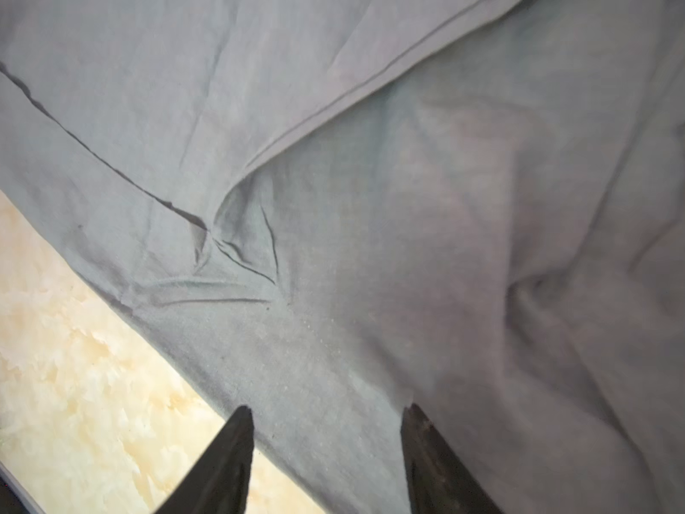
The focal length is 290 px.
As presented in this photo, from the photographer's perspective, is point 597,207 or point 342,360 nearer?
point 597,207

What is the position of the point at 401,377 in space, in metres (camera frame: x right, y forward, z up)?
(0.027, 0.138, -0.053)

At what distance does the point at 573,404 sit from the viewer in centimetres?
12.0

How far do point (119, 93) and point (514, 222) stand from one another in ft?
0.908

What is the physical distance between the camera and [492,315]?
0.412ft

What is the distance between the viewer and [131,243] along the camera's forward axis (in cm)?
20.3

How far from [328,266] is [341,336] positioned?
0.112 ft

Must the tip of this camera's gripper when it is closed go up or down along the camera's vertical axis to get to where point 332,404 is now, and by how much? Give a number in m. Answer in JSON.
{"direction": "down", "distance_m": 0.021}

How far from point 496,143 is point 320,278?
97 millimetres

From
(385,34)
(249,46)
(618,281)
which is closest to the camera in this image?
(618,281)

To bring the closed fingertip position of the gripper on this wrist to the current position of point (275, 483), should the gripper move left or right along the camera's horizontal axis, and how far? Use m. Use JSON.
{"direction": "left", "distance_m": 0.031}

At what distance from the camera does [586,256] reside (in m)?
0.118

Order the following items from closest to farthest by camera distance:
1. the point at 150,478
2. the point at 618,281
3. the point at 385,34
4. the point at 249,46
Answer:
1. the point at 618,281
2. the point at 385,34
3. the point at 249,46
4. the point at 150,478

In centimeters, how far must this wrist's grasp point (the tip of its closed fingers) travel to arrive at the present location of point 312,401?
6.3

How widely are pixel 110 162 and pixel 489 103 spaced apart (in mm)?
257

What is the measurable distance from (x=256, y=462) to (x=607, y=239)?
19.9cm

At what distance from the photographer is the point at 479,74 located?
129 mm

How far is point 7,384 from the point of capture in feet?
0.875

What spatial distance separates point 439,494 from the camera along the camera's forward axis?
0.204 feet

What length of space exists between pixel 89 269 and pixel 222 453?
0.772 feet

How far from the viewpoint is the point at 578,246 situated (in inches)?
4.63

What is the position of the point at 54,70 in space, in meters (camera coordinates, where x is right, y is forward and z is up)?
(-0.256, 0.240, 0.155)

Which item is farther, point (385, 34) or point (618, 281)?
point (385, 34)

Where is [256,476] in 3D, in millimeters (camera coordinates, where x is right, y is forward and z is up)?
(-51, 166, -121)

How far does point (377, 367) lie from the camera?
0.142 m

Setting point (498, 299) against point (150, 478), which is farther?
point (150, 478)

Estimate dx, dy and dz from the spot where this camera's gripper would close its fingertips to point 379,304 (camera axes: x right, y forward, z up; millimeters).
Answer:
(25, 48, 29)
